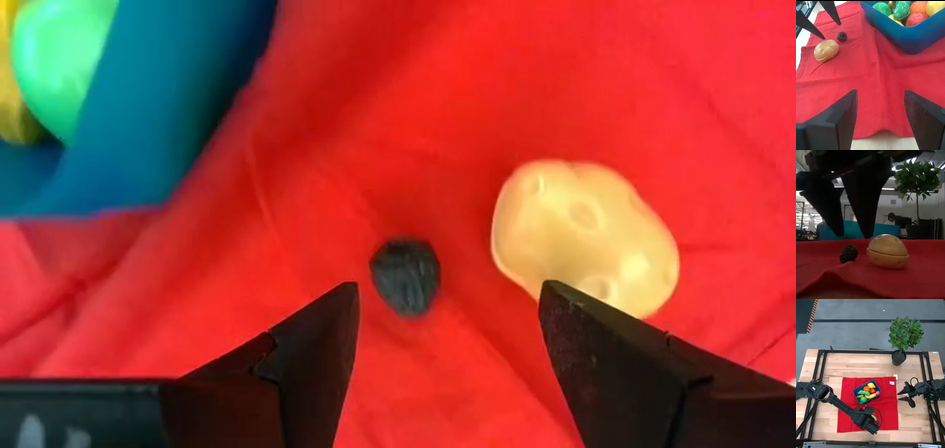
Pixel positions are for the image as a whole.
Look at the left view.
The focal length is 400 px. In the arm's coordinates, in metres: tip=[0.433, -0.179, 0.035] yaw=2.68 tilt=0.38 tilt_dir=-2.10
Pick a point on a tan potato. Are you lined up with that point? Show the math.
Tan potato: pixel (585, 237)
Going straight down, the gripper lands at: (428, 287)
Gap right in the image ~ 0.042 m
Gap up in the image ~ 0.016 m
Image right, in the arm's axes = (cos(yaw), sin(yaw)) = (cos(2.68), sin(2.68)) = (-0.895, 0.445)
Image up, in the arm's axes = (-sin(yaw), cos(yaw)) = (-0.445, -0.895)
Move = gap right * image right + gap up * image up = 0.042 * (-0.895, 0.445) + 0.016 * (-0.445, -0.895) = (-0.045, 0.004) m
Goal = tip + move = (0.433, -0.179) + (-0.045, 0.004) = (0.388, -0.175) m
Length of the move = sqrt((-0.045)**2 + 0.004**2) = 0.045 m
Lined up (within 0.02 m)? 0.045 >= 0.02, so no
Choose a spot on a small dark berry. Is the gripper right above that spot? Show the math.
Small dark berry: pixel (407, 274)
Going straight down, the gripper lands at: (428, 287)
Gap right in the image ~ -0.008 m
Gap up in the image ~ 0.005 m
Image right, in the arm's axes = (cos(yaw), sin(yaw)) = (cos(2.68), sin(2.68)) = (-0.895, 0.445)
Image up, in the arm's axes = (-sin(yaw), cos(yaw)) = (-0.445, -0.895)
Move = gap right * image right + gap up * image up = -0.008 * (-0.895, 0.445) + 0.005 * (-0.445, -0.895) = (0.005, -0.008) m
Goal = tip + move = (0.433, -0.179) + (0.005, -0.008) = (0.438, -0.187) m
Length of the move = sqrt(0.005**2 + (-0.008)**2) = 0.009 m
Lined up (within 0.02 m)? 0.009 < 0.02, so yes
